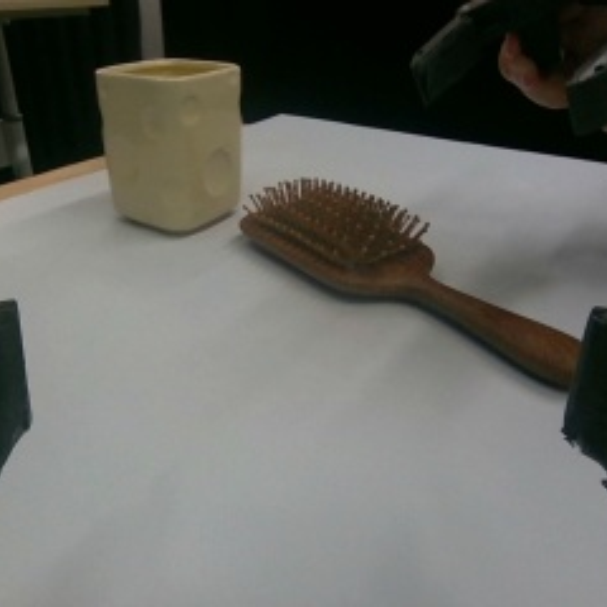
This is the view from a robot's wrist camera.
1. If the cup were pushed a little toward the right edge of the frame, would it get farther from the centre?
no
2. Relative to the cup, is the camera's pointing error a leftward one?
no
